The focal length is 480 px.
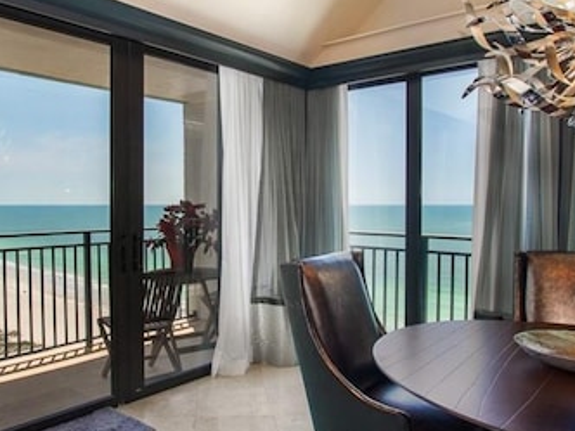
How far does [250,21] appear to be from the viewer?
3.40 meters

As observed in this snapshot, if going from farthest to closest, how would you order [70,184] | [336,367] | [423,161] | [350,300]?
[423,161] → [70,184] → [350,300] → [336,367]

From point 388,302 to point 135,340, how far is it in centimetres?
242

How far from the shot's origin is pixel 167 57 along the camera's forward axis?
329 cm

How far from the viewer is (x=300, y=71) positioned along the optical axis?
13.5 feet

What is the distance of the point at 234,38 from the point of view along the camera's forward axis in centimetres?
352

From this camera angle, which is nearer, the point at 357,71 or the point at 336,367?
the point at 336,367

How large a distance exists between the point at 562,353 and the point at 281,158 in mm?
2751

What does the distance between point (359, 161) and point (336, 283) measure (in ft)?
6.90

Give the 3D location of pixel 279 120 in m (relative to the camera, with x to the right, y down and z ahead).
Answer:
(-0.08, -0.81, 4.03)

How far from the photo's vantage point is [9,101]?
254 centimetres

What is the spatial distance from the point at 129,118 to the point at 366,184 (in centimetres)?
207

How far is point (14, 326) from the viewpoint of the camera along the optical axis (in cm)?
327

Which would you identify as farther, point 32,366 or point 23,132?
point 32,366

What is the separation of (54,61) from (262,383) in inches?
102

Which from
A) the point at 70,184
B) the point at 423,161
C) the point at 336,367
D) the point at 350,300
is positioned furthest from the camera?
the point at 423,161

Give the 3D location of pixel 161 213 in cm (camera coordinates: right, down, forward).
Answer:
(-90, -2, 333)

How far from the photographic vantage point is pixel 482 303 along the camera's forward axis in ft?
10.6

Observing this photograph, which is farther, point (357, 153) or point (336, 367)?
point (357, 153)

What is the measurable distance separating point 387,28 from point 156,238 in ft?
7.74

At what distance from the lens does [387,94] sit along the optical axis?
13.1ft

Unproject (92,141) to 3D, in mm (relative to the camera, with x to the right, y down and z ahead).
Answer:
(-1227, -468, 2906)

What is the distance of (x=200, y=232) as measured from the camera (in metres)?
3.59
